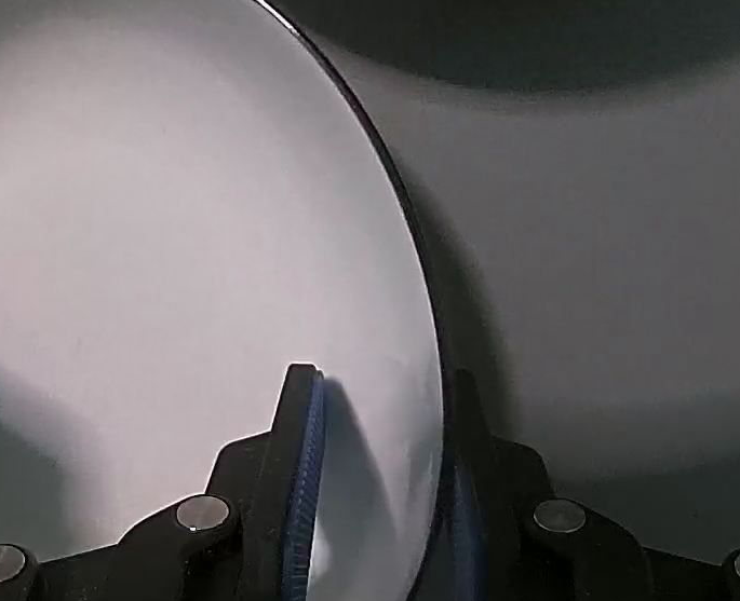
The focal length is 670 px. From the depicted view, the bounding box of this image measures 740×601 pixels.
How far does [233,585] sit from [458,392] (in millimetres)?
51

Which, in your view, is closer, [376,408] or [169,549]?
[169,549]

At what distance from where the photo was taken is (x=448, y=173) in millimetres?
129

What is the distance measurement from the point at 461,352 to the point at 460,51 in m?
0.060

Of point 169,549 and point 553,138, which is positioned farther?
point 553,138

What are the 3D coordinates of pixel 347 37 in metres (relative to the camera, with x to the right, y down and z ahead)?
(-0.005, -0.054, 0.130)

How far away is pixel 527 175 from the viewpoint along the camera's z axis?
12.6 centimetres

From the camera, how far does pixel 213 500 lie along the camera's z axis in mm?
83

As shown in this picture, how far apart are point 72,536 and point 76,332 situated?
49 mm

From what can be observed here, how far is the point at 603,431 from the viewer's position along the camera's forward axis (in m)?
0.128

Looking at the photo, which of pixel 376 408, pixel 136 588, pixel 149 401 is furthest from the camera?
pixel 149 401

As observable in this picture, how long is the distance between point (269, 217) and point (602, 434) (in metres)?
0.079

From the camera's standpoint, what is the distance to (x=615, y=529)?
0.249 feet

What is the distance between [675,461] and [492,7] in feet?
0.328

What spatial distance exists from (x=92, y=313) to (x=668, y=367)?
121mm

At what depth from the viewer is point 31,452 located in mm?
145

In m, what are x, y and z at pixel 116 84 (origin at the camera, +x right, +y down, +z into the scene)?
(-0.053, -0.044, 0.127)

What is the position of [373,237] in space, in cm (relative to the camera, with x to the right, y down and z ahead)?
(0.1, -1.1, 11.3)

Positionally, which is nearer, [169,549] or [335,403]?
[169,549]

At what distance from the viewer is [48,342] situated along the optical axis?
0.143 metres

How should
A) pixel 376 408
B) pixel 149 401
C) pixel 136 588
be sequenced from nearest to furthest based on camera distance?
pixel 136 588 < pixel 376 408 < pixel 149 401

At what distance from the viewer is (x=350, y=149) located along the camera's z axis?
11.2 centimetres

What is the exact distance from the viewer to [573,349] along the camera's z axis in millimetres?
128
